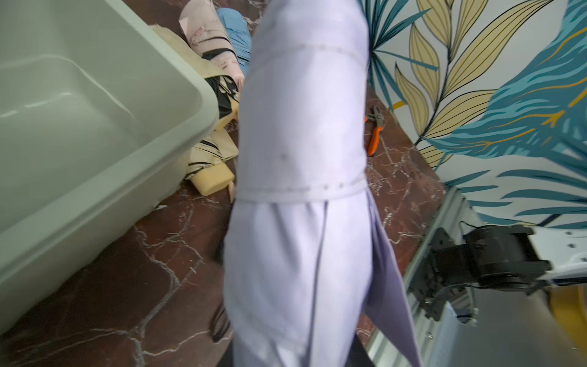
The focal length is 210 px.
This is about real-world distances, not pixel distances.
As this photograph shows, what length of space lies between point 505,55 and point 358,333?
0.628 meters

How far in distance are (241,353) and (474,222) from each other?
742mm

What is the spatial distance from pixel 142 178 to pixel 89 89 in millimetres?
205

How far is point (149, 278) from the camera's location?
0.704ft

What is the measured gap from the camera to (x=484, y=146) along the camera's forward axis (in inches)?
21.33

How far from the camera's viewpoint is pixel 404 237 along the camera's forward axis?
0.426 metres

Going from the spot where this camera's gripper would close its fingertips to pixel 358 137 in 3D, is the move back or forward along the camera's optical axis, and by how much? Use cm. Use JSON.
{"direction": "back", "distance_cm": 4.1}

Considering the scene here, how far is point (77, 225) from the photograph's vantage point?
0.322ft

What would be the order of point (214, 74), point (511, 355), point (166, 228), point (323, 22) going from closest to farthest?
point (323, 22), point (166, 228), point (214, 74), point (511, 355)

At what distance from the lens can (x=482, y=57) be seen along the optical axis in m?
0.484

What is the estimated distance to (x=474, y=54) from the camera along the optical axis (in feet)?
1.614

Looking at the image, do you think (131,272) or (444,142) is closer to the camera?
(131,272)

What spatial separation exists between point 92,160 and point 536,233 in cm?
59.6

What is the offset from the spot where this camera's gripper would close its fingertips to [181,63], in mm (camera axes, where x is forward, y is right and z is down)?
(66, -88, -138)

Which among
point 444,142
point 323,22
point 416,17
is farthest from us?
point 444,142

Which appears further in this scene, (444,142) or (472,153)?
(444,142)

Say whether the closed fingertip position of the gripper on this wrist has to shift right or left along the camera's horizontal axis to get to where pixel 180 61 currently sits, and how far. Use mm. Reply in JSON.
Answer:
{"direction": "left", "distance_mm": 89}

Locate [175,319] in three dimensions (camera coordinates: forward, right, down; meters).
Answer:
(0.211, -0.121, 0.132)

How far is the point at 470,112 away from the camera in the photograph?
1.763 feet

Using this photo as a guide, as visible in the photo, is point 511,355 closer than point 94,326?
No

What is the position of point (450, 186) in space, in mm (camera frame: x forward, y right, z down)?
(630, 482, 11)

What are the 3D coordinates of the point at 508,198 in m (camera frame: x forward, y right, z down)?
(0.548, 0.576, 0.039)

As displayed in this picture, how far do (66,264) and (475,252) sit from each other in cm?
50.3

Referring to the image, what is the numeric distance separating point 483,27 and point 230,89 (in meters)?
0.588

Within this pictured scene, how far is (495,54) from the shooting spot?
46.8cm

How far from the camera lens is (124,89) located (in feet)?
0.716

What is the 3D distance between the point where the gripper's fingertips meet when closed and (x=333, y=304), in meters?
0.052
